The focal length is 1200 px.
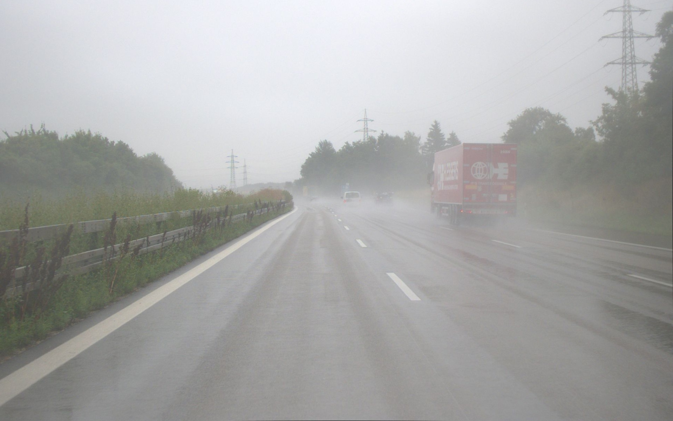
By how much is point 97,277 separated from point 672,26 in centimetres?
5392

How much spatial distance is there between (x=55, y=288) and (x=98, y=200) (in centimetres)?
522

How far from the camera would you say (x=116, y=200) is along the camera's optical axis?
22.0 meters

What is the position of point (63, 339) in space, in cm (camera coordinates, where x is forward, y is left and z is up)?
(1295, 292, -142)

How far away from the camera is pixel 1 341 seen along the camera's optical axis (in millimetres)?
10968

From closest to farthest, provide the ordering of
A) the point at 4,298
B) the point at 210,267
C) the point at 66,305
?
the point at 4,298 → the point at 66,305 → the point at 210,267

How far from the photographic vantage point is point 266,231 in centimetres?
4737

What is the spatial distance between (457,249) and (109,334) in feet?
145

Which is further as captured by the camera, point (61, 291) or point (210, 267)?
point (210, 267)

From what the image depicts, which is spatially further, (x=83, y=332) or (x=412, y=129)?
(x=412, y=129)

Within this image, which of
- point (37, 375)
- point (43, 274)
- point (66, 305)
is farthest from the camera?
point (66, 305)

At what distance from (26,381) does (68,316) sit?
3.86 metres

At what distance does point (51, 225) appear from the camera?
54.5ft

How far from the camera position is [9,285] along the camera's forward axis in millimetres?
10967

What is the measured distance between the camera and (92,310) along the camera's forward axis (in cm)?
1506

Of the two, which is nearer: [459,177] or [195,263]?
[195,263]

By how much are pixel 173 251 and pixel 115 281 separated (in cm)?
804

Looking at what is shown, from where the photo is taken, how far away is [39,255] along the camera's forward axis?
1461cm

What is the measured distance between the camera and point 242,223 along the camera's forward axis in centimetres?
4398

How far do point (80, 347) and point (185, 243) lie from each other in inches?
530

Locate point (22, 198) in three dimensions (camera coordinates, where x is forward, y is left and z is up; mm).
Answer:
(15933, 4141, 99)

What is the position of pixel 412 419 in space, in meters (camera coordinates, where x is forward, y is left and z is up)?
(8.14, -0.53, -1.43)

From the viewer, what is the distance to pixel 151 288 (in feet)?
64.3
